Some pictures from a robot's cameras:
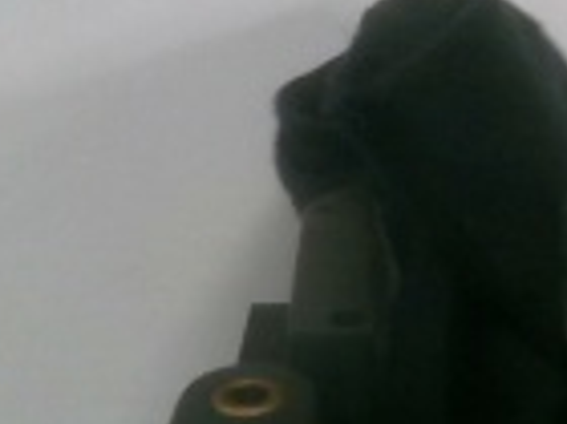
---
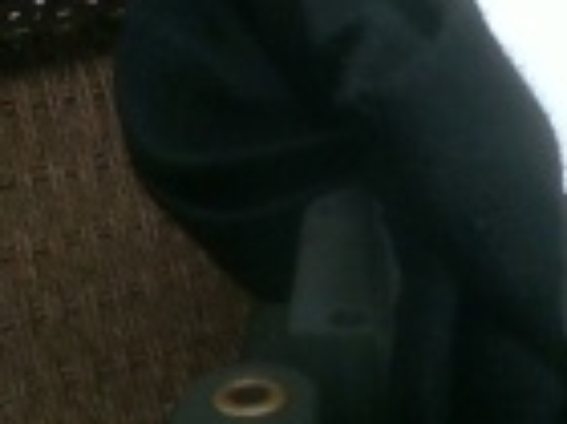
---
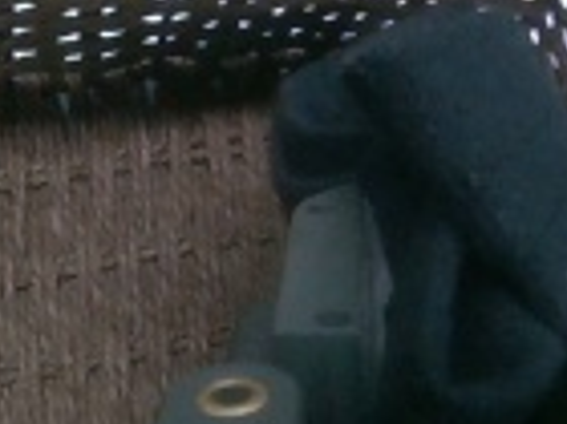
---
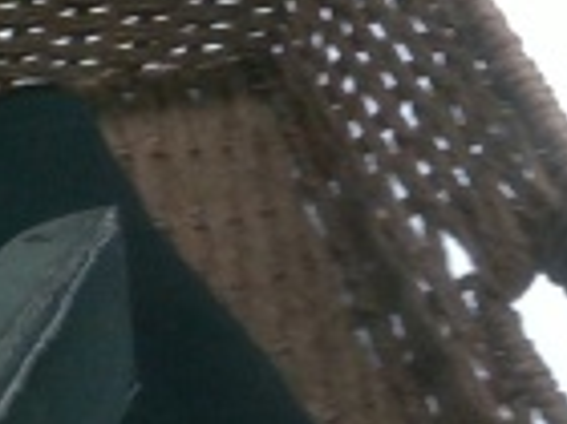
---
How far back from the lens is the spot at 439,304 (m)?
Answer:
0.234 meters.
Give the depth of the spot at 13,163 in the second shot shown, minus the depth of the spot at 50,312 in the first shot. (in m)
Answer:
0.146 meters.
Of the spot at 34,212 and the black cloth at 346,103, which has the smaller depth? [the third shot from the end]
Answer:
The black cloth at 346,103.
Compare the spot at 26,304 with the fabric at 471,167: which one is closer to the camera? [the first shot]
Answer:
The fabric at 471,167.
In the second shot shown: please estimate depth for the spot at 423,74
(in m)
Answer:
0.092 meters.
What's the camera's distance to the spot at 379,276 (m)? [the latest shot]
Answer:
0.270 meters.
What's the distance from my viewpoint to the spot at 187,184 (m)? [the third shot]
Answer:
0.269 meters.
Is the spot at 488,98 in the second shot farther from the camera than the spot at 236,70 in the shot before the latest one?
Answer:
No.
